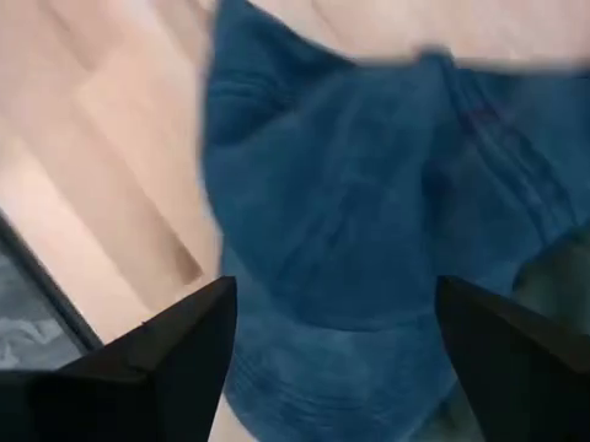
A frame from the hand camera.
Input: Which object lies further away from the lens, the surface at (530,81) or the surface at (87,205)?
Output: The surface at (87,205)
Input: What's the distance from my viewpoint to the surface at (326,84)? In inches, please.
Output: 7.8 in
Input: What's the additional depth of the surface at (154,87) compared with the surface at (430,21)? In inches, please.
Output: 1.2 in
